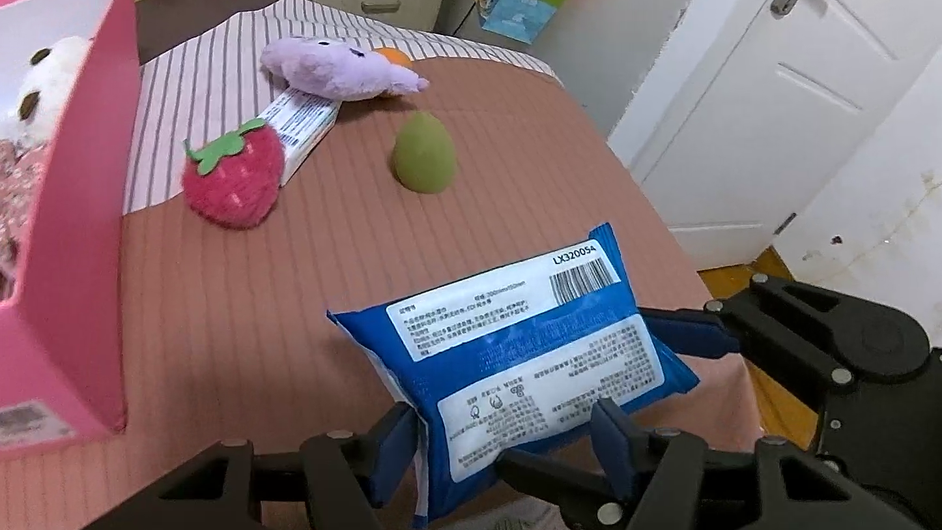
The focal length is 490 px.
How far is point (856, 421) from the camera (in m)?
0.120
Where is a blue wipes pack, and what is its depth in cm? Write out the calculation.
Pixel: (505, 356)
Opposite edges: (482, 273), (554, 447)
Span in the image = sqrt((554 - 482)^2 + (447 - 273)^2) = 188 px
Real span ≈ 7.0 cm
Distance = focal length * real span / span in the image = 490 * 7.0 / 188 = 18.2 cm
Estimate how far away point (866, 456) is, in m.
0.109
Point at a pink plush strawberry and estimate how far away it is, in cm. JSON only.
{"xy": [230, 182], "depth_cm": 22.5}
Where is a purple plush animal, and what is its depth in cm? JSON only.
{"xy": [335, 70], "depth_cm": 27.2}
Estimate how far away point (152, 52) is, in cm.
30.3
